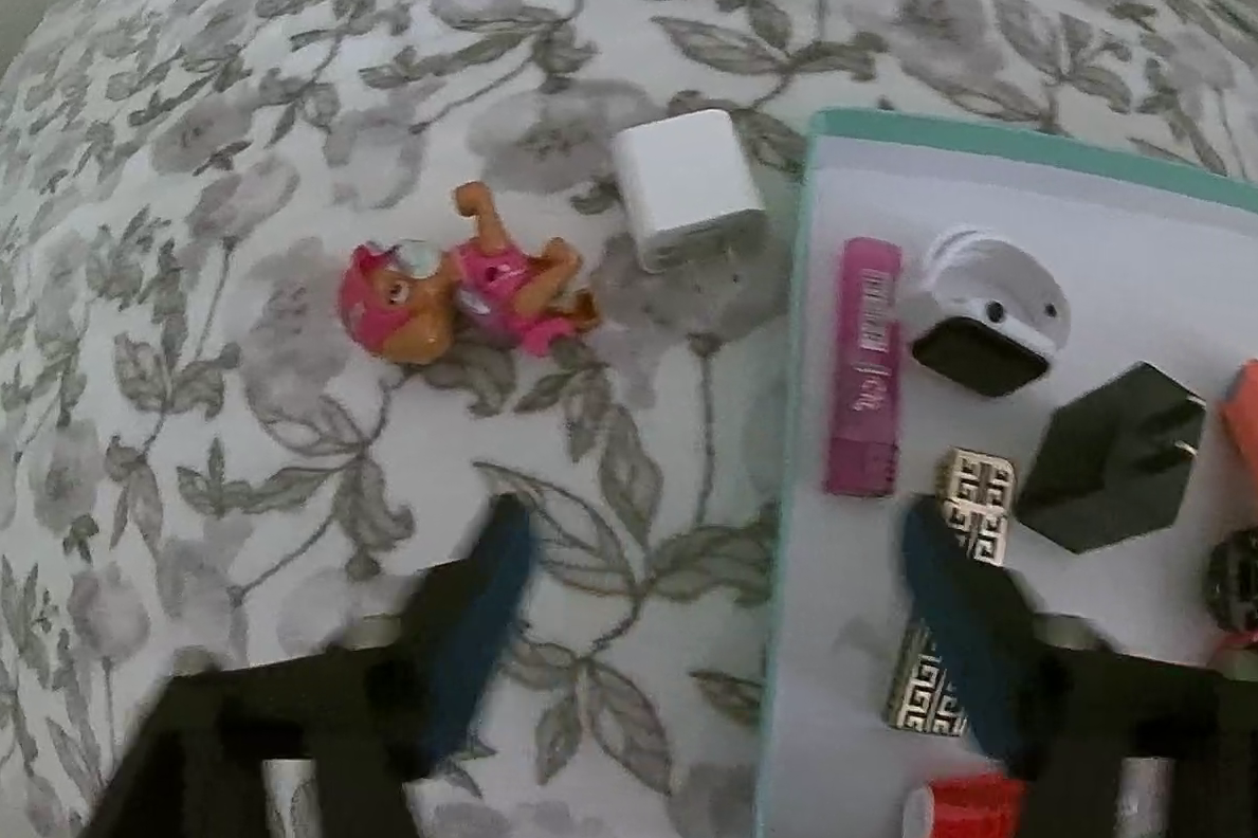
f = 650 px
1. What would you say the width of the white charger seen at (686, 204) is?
I'd put it at 4.1 centimetres.
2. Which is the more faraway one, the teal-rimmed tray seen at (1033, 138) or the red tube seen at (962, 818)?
The farther one is the teal-rimmed tray.
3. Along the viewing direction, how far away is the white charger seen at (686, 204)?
Its depth is about 19.7 centimetres.
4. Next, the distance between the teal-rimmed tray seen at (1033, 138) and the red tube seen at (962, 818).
I get 21.5 centimetres.
